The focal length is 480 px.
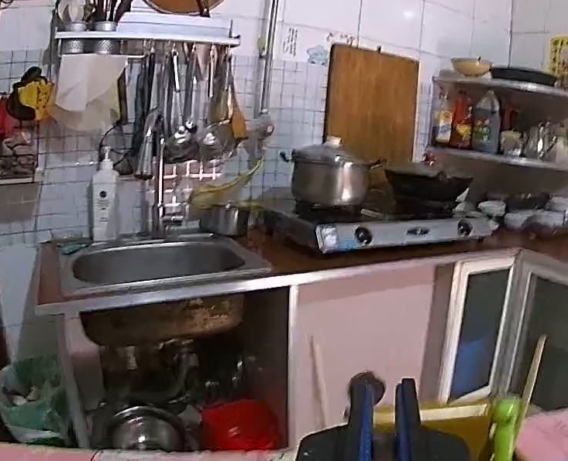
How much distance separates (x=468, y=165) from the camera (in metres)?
2.093

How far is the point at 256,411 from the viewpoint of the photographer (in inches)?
54.20

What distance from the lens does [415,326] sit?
1.483m

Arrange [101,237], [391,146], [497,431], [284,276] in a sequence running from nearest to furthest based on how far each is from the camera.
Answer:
1. [497,431]
2. [284,276]
3. [101,237]
4. [391,146]

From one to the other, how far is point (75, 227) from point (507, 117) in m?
1.760

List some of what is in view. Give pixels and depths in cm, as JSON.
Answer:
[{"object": "green-handled utensil", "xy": [505, 435], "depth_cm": 28.8}]

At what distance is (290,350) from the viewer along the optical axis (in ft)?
3.990

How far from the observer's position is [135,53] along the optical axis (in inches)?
53.06

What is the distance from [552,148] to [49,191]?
189.8cm

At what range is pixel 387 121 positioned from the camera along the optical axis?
6.140 feet

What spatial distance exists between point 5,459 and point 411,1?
205.4 centimetres

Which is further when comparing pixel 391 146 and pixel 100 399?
pixel 391 146

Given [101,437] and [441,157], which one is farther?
[441,157]

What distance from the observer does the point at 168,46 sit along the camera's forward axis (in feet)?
4.578

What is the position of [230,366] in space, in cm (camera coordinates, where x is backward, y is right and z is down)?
(-151.6, -18.4, 43.5)

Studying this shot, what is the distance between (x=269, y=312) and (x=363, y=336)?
307mm

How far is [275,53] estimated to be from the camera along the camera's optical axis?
1626 mm

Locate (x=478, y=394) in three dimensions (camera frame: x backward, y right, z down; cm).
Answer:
(-164.3, 73.0, 62.9)
